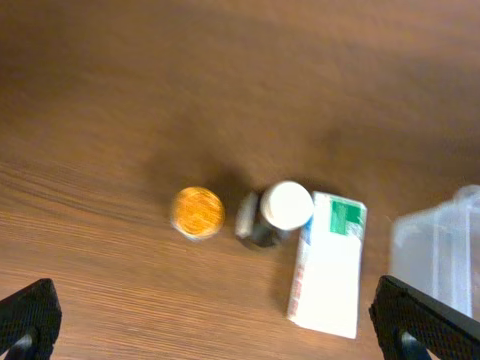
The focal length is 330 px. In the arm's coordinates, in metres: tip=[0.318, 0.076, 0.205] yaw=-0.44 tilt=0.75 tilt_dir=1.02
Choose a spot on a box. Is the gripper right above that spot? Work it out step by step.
Box: pixel (323, 300)
Spot straight below the gripper: (192, 281)
Gap right in the picture ≈ 0.114 m
Gap up in the picture ≈ -0.015 m
Picture right, in the arm's axes = (cos(yaw), sin(yaw)) = (cos(-0.44), sin(-0.44)) = (0.905, -0.426)
Picture up, in the arm's axes = (-sin(yaw), cos(yaw)) = (0.426, 0.905)
Move = gap right × picture right + gap up × picture up = 0.114 × (0.905, -0.426) + (-0.015) × (0.426, 0.905) = (0.097, -0.062) m
New position = tip + move = (0.318, 0.076) + (0.097, -0.062) = (0.415, 0.014) m
Length of the move = √(0.097² + (-0.062)²) = 0.115 m
Lined up (within 0.02 m)? 0.115 ≥ 0.02, so no
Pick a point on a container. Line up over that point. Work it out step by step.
Container: pixel (463, 243)
Spot straight below the gripper: (192, 281)
Gap right in the picture ≈ 0.195 m
Gap up in the picture ≈ 0.030 m
Picture right, in the arm's axes = (cos(yaw), sin(yaw)) = (cos(-0.44), sin(-0.44)) = (0.905, -0.426)
Picture up, in the arm's axes = (-sin(yaw), cos(yaw)) = (0.426, 0.905)
Move = gap right × picture right + gap up × picture up = 0.195 × (0.905, -0.426) + 0.030 × (0.426, 0.905) = (0.189, -0.056) m
New position = tip + move = (0.318, 0.076) + (0.189, -0.056) = (0.507, 0.020) m
Length of the move = √(0.189² + (-0.056)²) = 0.197 m
Lined up already (within 0.02 m)? 0.197 ≥ 0.02, so no
